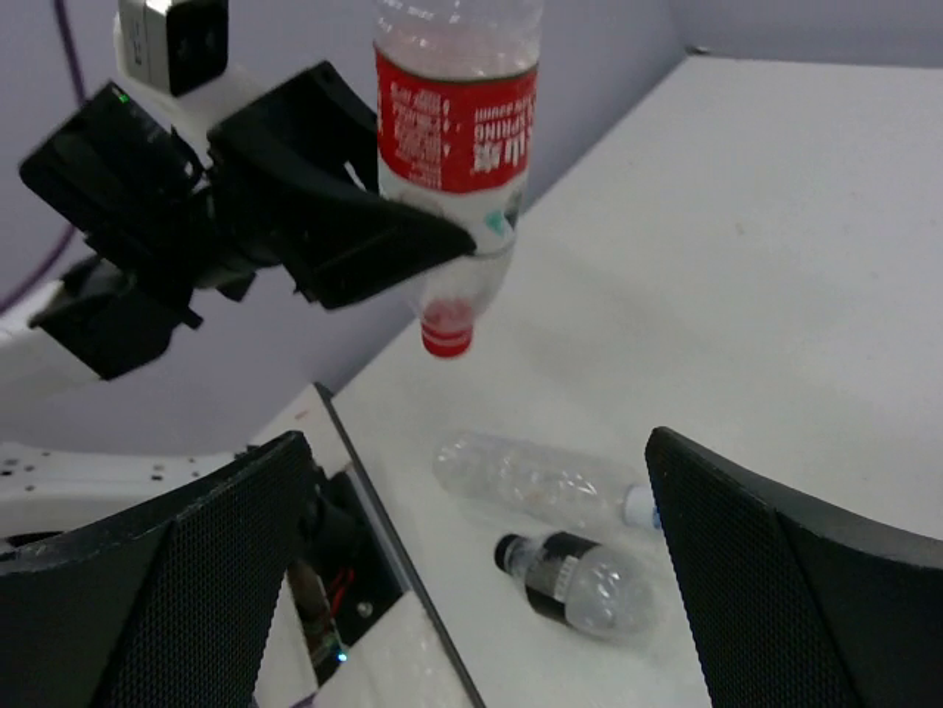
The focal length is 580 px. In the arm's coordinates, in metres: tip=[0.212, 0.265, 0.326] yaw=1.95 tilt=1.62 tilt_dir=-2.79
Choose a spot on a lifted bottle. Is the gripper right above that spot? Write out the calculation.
Lifted bottle: at (454, 133)
Where the gripper would land: (760, 696)
Offset right in the image: about -0.002 m
Offset up in the image: about 0.139 m
Image right, in the arm's axes = (cos(yaw), sin(yaw)) = (cos(1.95), sin(1.95)) = (-0.370, 0.929)
Image up, in the arm's axes = (-sin(yaw), cos(yaw)) = (-0.929, -0.370)
Move = offset right * image right + offset up * image up = -0.002 * (-0.370, 0.929) + 0.139 * (-0.929, -0.370) = (-0.128, -0.053) m
Target = tip + move = (0.212, 0.265) + (-0.128, -0.053) = (0.084, 0.212) m
Length of the move = sqrt((-0.128)^2 + (-0.053)^2) = 0.139 m
Lined up (within 0.02 m)? 0.139 >= 0.02, so no
